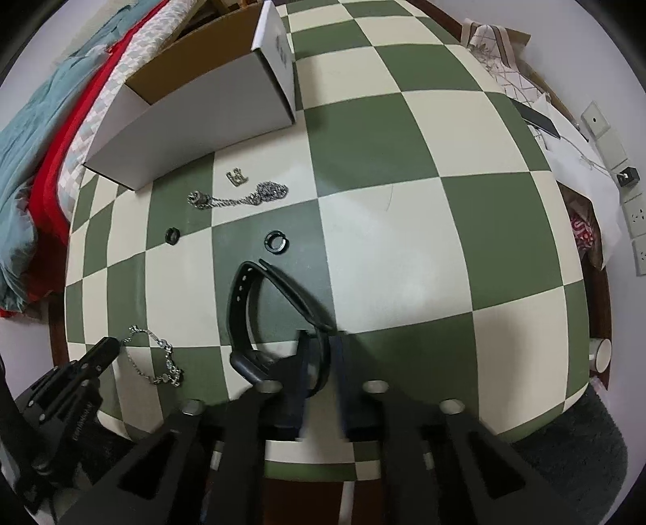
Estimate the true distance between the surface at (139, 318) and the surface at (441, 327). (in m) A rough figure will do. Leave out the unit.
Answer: 0.22
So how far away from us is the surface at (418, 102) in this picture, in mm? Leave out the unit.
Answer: 135
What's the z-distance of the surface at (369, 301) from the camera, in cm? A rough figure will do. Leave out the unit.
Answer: 13
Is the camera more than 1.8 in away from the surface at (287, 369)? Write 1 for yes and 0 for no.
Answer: 1
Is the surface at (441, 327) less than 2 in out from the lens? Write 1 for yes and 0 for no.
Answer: 0
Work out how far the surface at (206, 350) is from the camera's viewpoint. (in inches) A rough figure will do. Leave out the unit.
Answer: 6
